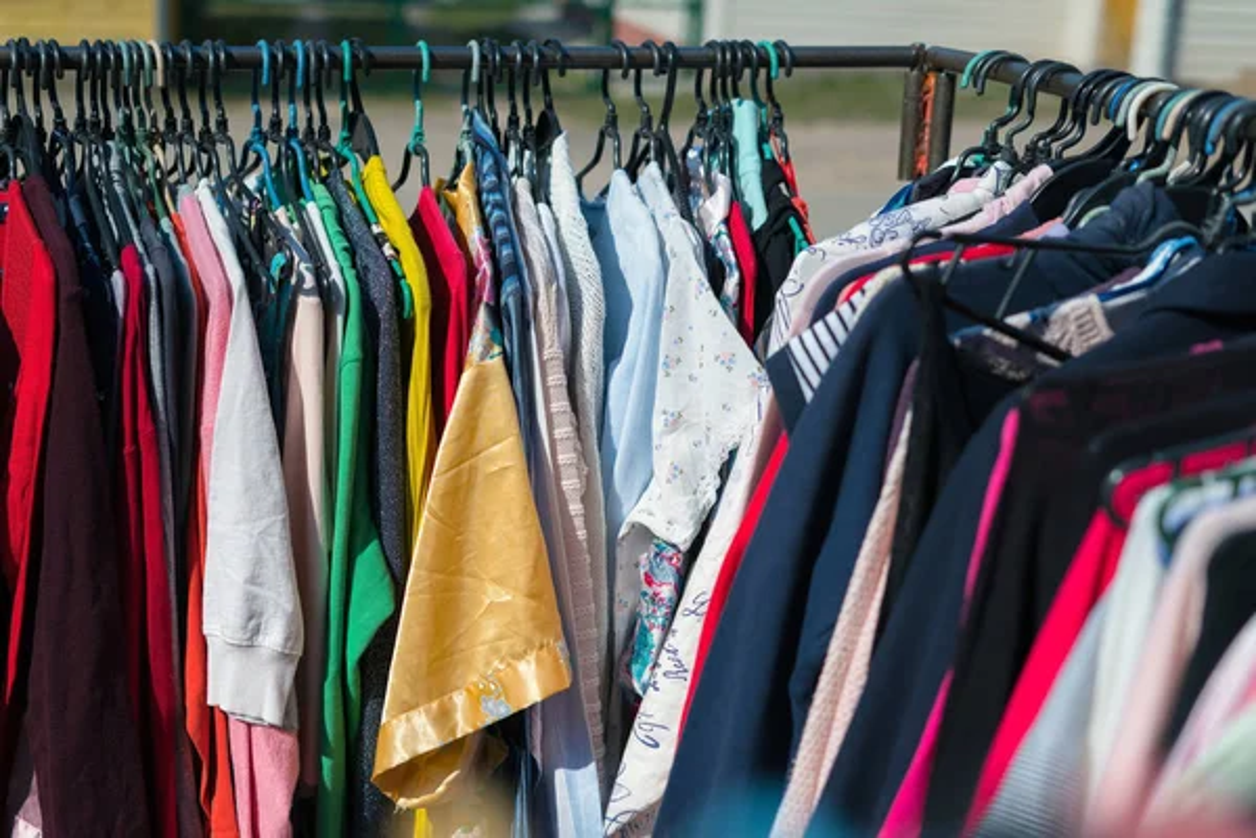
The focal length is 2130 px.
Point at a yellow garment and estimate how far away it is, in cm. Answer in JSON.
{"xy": [467, 589], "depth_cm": 196.1}
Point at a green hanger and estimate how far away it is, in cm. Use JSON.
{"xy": [346, 139], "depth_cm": 210.6}
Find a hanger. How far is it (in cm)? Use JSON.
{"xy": [1018, 279], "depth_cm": 164.9}
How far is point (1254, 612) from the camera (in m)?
1.352
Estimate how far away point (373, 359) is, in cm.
197.1
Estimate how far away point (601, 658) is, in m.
2.097
